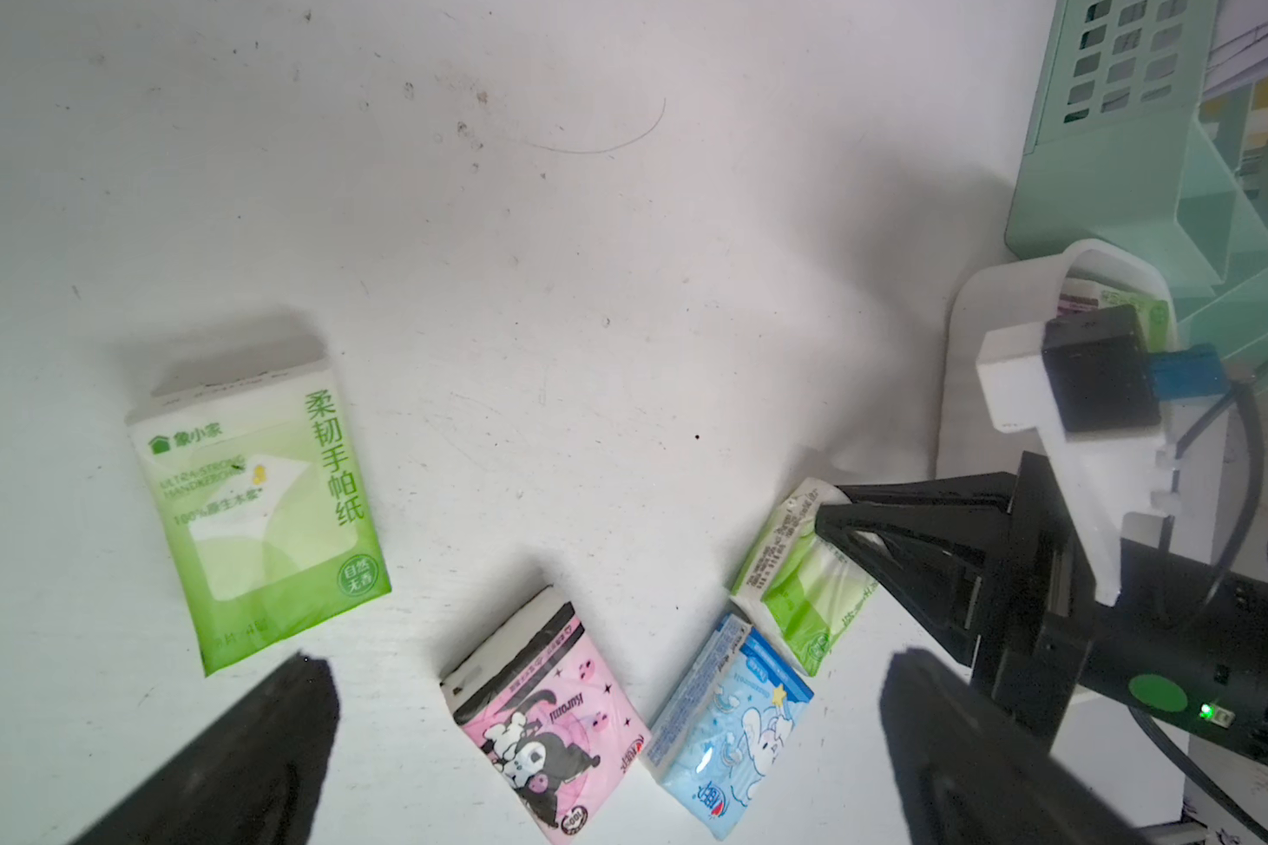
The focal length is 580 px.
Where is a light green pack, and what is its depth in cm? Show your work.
Location: (244, 448)
Edges: (225, 384), (302, 629)
Span in the image = sqrt((302 - 225)**2 + (629 - 384)**2) = 257 px
Physical span ~ 7.3 cm
Depth = focal length * physical span / span in the image = 580 * 7.3 / 257 = 16.5 cm
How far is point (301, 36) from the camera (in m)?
0.199
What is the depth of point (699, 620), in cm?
28.1
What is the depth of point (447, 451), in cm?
22.3
